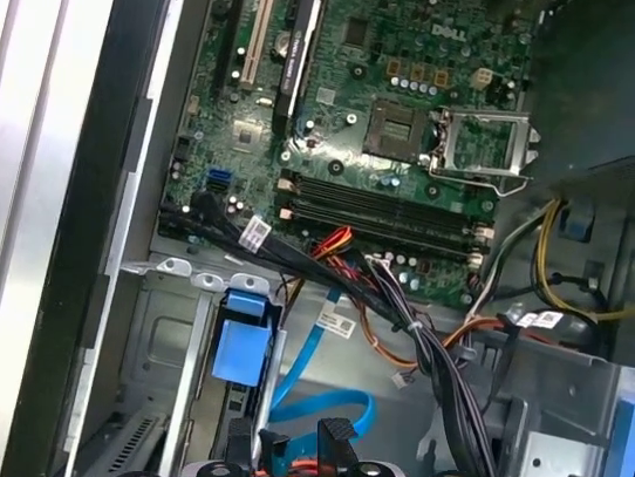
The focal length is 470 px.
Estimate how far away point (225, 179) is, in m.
0.341
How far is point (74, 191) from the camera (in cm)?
18.9
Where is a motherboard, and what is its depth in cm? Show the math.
Location: (355, 100)
Opposite edges: (195, 72), (530, 157)
Size in the image = √((530 - 195)² + (157 - 72)²) = 346 px
Physical size ≈ 24.9 cm
Distance from the camera = focal length · physical size / size in the image = 470 · 24.9 / 346 = 33.8 cm
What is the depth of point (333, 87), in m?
0.349
